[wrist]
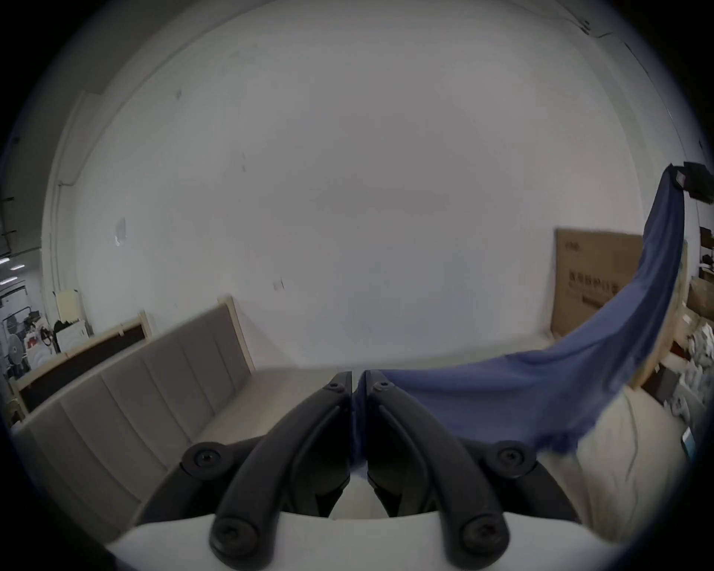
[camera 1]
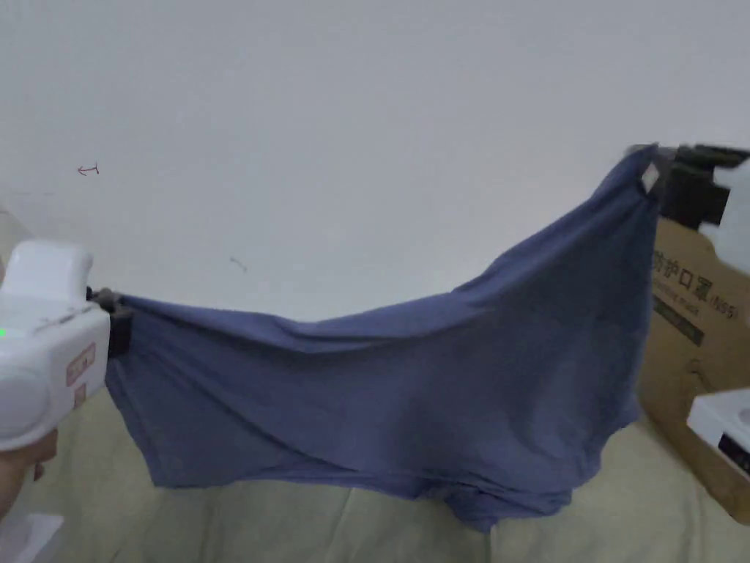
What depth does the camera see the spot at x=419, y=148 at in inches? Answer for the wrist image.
The camera is 27.0 inches from the spot at x=419, y=148.
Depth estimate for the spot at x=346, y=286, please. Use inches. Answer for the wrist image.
About 33.0 inches.
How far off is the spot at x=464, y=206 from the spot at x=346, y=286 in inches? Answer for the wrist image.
It's about 22.4 inches.
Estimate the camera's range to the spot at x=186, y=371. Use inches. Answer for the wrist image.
I'd say 20.9 inches.
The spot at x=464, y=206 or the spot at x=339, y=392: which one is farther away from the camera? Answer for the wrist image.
The spot at x=464, y=206.
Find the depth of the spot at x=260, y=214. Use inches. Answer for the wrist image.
It's roughly 31.6 inches from the lens.
